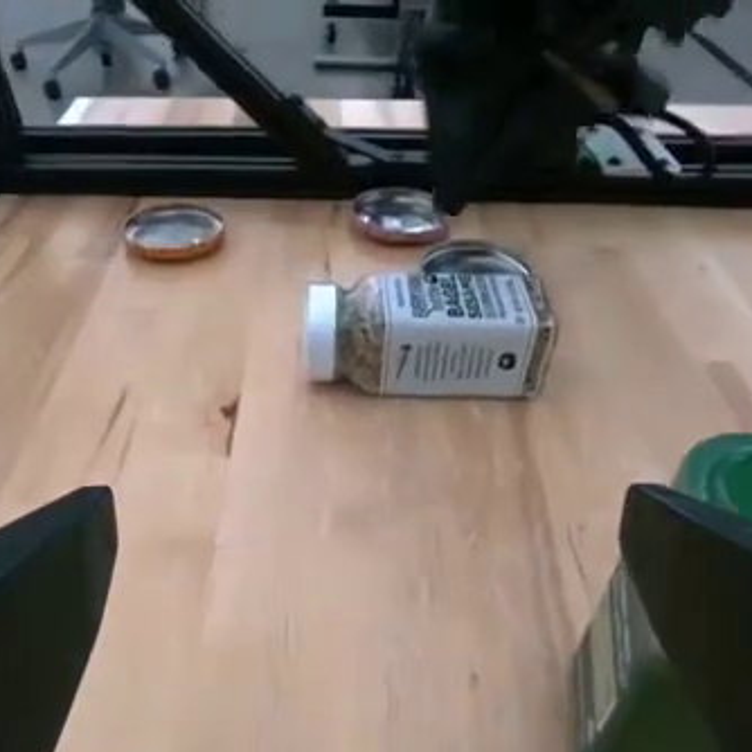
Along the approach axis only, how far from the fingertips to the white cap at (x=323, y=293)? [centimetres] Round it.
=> 23cm
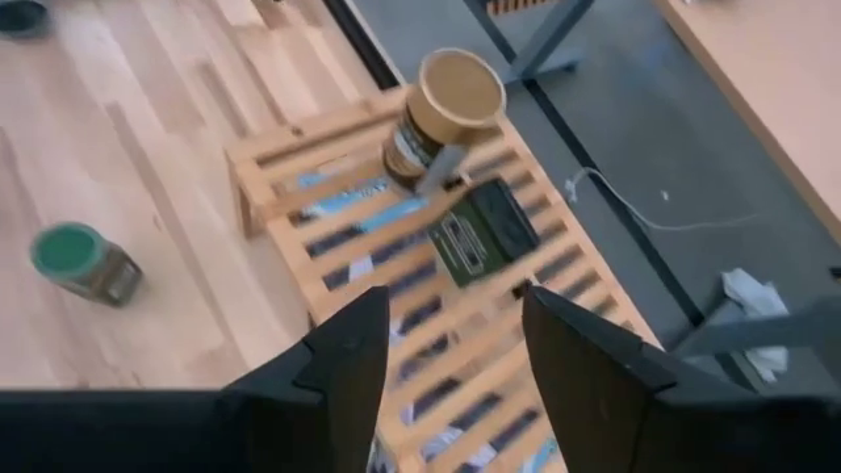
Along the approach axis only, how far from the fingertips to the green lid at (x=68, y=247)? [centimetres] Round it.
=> 20cm
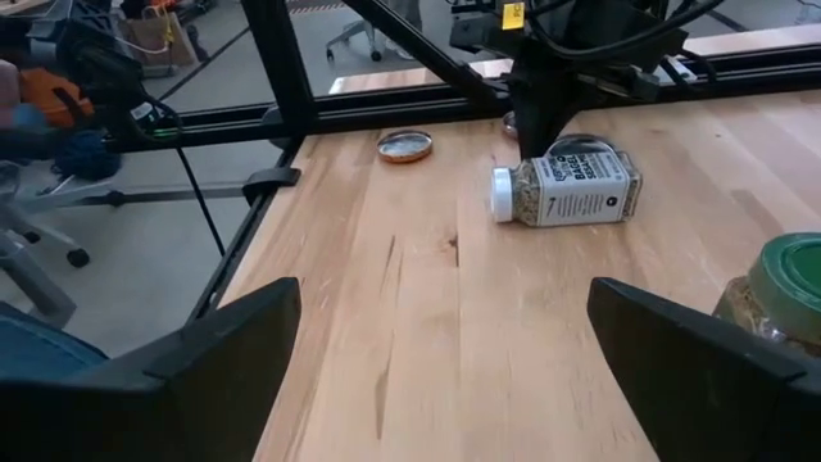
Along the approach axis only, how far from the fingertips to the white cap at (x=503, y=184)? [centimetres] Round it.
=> 22cm
